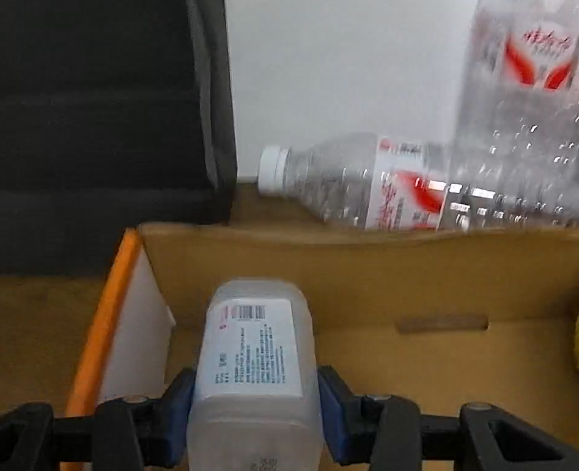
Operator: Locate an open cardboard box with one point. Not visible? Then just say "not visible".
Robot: (384, 247)
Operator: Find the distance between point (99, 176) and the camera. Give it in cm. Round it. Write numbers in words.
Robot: twenty-four centimetres
